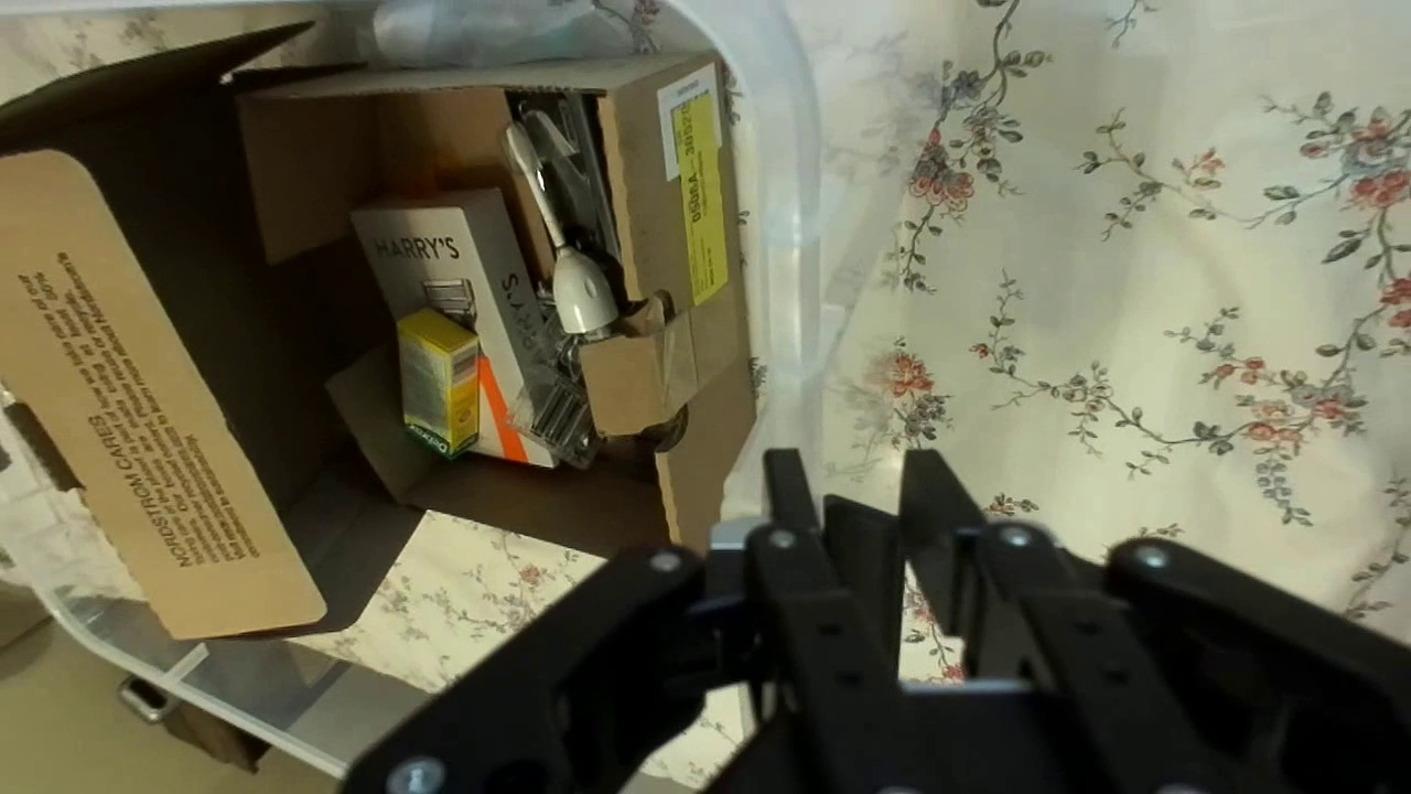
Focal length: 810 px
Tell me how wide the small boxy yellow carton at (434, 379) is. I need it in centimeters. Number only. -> 5.4
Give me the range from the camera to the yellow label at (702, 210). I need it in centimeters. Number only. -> 42.7
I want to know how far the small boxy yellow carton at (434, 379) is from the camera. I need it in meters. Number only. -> 0.541
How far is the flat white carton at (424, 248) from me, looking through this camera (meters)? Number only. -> 0.519
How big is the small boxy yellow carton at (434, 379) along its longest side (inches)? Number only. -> 4.2
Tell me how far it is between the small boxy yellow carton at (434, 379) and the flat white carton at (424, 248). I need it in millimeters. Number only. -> 87
